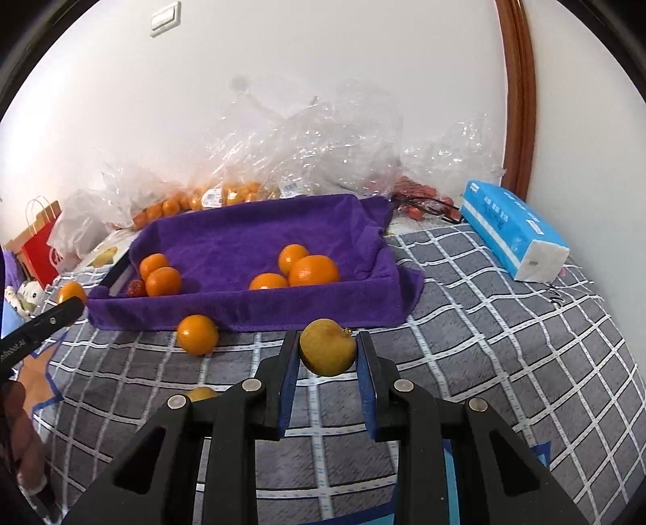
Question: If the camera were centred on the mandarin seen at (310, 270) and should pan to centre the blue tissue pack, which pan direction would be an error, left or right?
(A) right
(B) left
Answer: (B)

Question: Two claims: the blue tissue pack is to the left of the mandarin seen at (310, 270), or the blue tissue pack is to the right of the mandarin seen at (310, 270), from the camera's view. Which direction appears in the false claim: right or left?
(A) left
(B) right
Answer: (A)

